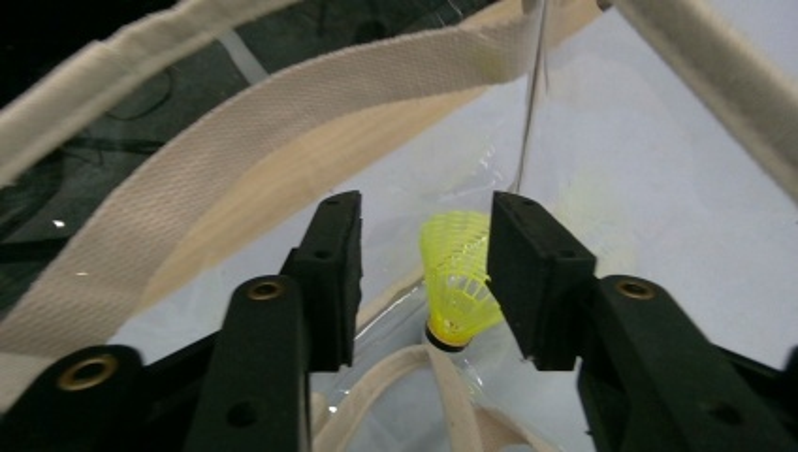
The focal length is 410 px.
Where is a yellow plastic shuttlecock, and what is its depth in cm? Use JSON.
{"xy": [463, 306], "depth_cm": 20.0}
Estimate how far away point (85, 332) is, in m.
0.114
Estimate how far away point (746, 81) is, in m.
0.065
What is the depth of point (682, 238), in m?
0.259
